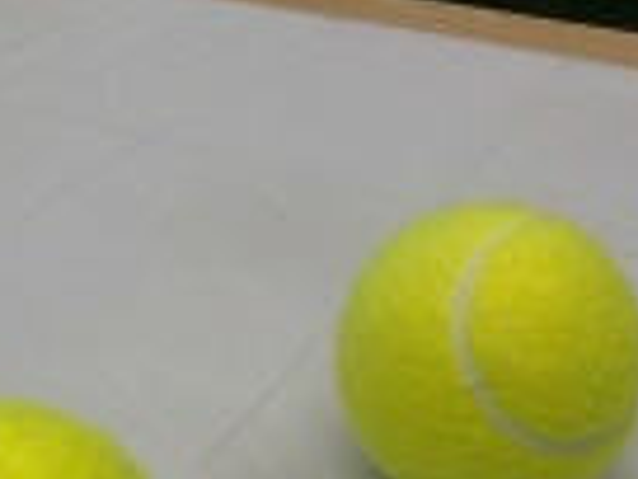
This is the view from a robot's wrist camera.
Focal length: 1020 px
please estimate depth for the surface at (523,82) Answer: 42.6 cm
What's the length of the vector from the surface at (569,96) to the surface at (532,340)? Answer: 24.7 cm
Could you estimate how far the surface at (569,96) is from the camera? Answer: 41.2 cm
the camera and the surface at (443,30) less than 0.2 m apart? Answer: nope
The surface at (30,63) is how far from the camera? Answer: 45.6 cm
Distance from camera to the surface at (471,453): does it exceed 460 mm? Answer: nope
